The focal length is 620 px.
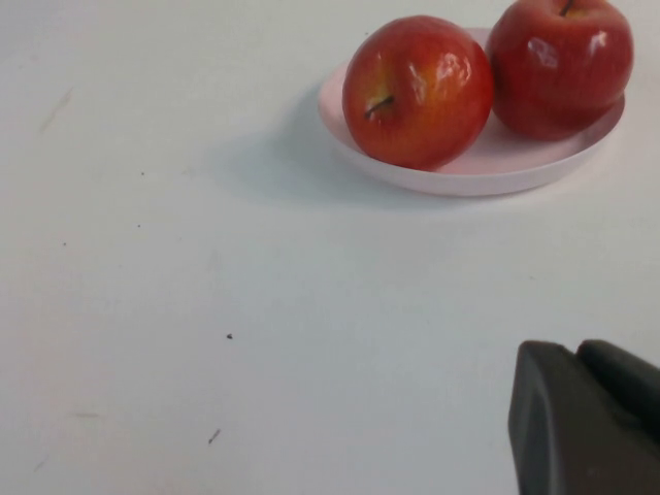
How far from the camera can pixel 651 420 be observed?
3.41 inches

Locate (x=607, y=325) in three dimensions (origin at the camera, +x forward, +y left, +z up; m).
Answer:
(0.271, -0.122, -0.030)

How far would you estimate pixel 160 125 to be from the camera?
43.5 cm

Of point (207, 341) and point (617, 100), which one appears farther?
point (617, 100)

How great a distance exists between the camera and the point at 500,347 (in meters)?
0.27

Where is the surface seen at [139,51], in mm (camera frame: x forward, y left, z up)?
(528, 157, 172)

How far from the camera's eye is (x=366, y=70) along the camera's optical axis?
317 millimetres

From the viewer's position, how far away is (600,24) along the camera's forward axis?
1.038ft

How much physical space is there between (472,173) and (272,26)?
0.28 metres

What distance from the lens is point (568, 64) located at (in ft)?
1.03

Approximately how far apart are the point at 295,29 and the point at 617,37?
0.29 meters

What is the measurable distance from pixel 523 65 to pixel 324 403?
201mm

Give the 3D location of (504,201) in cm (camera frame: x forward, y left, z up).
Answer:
(33.9, -9.7, 2.9)

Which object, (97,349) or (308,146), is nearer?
(97,349)

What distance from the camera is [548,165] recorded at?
324 mm

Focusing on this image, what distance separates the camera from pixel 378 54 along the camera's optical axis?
314 millimetres

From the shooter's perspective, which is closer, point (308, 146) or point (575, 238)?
point (575, 238)

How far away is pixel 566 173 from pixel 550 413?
0.919 ft

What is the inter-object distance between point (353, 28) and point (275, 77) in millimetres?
99

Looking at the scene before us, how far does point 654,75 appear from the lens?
0.42m

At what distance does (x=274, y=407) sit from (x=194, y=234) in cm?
12.6
